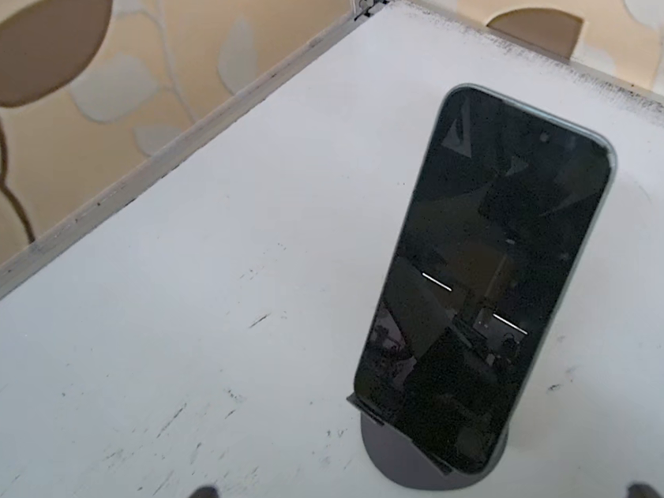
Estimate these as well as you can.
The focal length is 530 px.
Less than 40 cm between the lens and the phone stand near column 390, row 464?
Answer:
Yes
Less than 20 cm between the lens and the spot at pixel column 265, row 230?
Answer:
No
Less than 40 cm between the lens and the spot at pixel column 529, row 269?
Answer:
Yes
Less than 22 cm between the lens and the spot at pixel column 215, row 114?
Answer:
No
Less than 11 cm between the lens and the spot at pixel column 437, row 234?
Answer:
No
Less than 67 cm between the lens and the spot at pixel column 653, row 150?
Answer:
Yes
